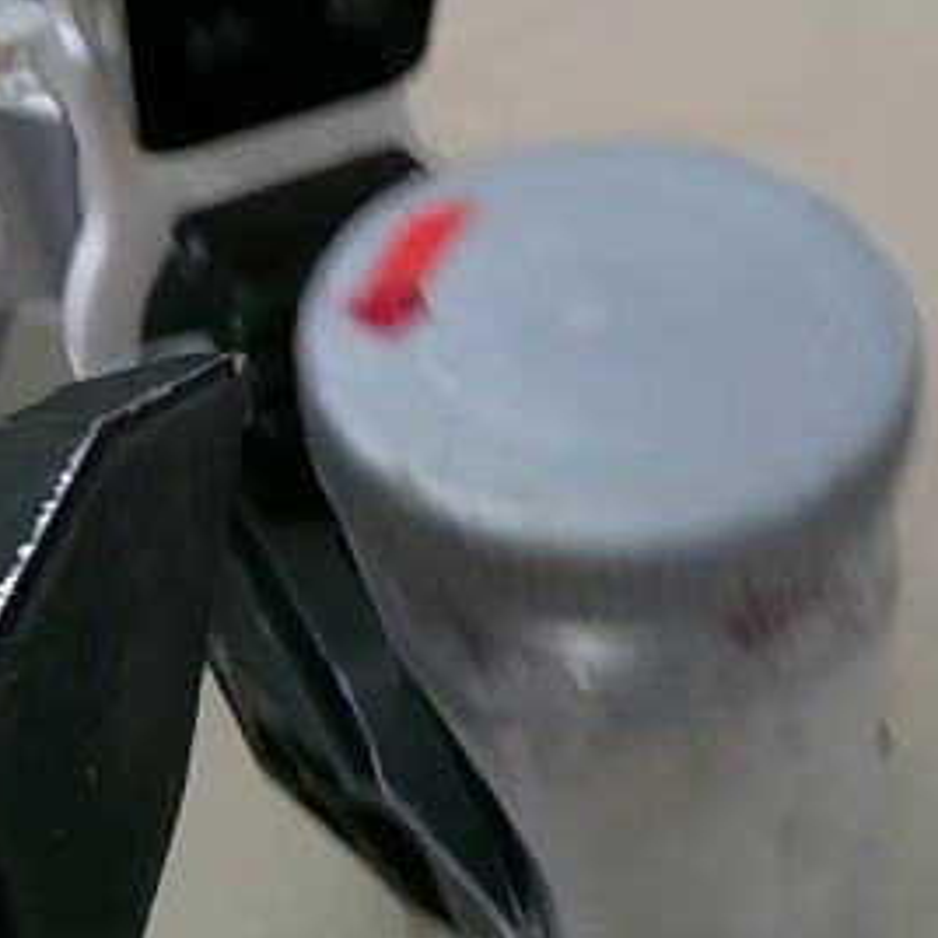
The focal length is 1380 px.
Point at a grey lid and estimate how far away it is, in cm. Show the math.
Position in the image: (642, 400)
Edge pixels: (302, 378), (918, 378)
Size in pixels = 918 - 302 = 616 px
Physical size ≈ 4.8 cm
Depth = focal length × physical size / size in pixels = 1380 × 4.8 / 616 = 10.8 cm
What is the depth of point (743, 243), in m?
0.117
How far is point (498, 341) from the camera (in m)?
0.109
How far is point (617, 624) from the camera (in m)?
0.099
